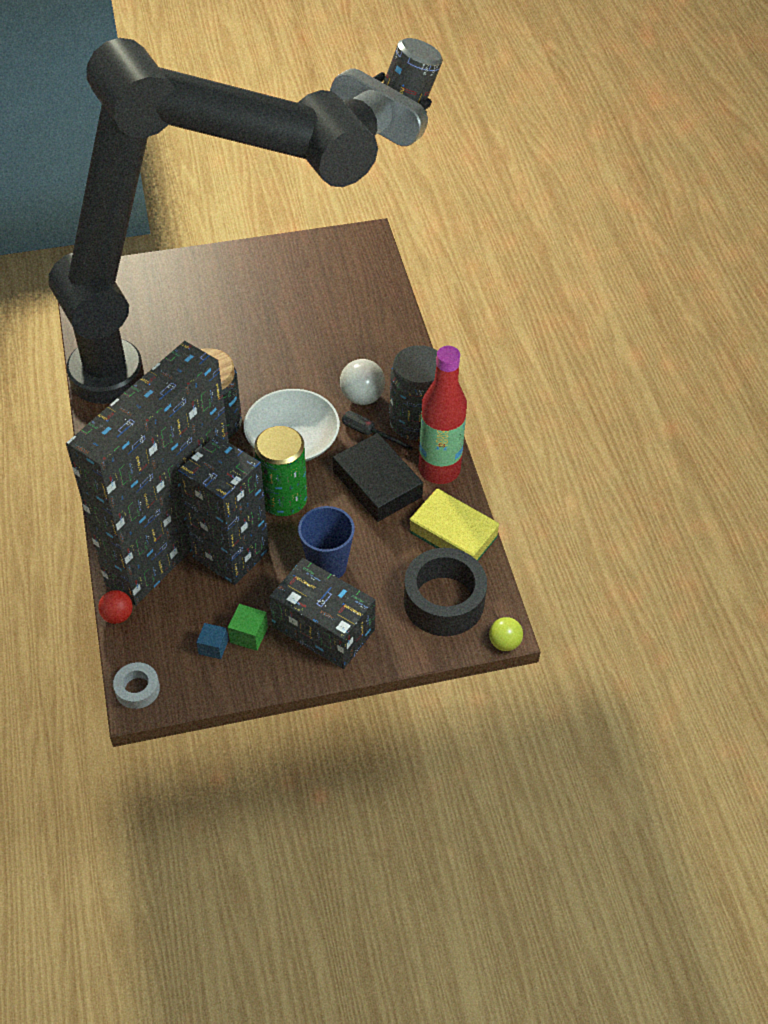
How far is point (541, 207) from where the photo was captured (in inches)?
122.74

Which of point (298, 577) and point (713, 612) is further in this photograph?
point (713, 612)

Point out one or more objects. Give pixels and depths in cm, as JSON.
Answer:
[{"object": "box", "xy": [377, 477], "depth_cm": 178.5}, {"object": "bottle", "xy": [443, 421], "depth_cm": 171.7}]

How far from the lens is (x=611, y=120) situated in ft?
10.91

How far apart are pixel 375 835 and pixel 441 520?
0.68 m

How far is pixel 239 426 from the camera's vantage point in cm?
187.0

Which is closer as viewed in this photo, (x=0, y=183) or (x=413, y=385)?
(x=413, y=385)

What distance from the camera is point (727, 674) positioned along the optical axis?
2353 mm

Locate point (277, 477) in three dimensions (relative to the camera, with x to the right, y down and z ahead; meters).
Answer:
(-0.140, -0.045, 1.711)

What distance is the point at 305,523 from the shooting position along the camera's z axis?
168.6cm

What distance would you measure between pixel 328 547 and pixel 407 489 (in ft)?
0.45

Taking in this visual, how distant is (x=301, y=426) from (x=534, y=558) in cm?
77.4

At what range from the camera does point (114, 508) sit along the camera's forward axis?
153.2 centimetres

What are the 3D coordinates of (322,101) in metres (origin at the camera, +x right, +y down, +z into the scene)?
(-0.077, -0.512, 1.619)

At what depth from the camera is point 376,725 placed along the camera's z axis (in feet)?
7.48

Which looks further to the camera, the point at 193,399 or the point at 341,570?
the point at 341,570

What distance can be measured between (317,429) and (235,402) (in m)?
0.13

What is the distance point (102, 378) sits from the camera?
188.7 centimetres
